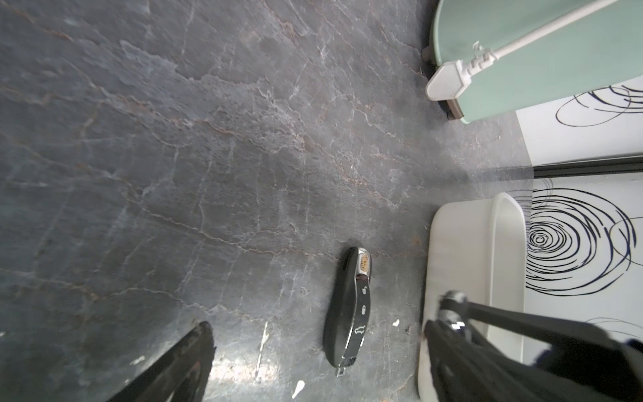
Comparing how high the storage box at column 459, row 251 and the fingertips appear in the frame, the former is higher.
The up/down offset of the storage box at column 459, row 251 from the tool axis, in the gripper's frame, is 5.5 cm down.
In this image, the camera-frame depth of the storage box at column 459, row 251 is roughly 22.7 cm.
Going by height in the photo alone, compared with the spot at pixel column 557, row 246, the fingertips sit lower.
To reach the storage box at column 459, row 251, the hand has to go right.
